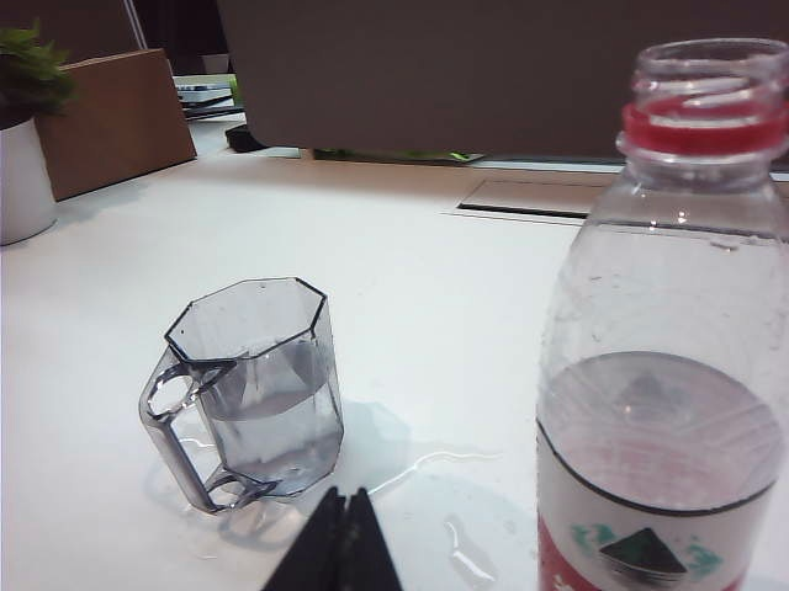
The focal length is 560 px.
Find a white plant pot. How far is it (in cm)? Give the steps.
Pixel: (26, 190)
Edge pixels: (27, 121), (27, 237)
Size in the image = 237 - 121 = 116 px
Actual size: about 14.8 cm
Depth = focal length * actual size / size in the image = 560 * 14.8 / 116 = 71.4 cm
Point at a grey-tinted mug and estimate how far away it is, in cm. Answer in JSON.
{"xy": [239, 369], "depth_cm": 25.7}
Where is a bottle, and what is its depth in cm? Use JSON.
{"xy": [663, 376], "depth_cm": 13.6}
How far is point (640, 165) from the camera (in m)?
0.14
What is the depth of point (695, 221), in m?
0.13
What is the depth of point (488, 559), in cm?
26.8
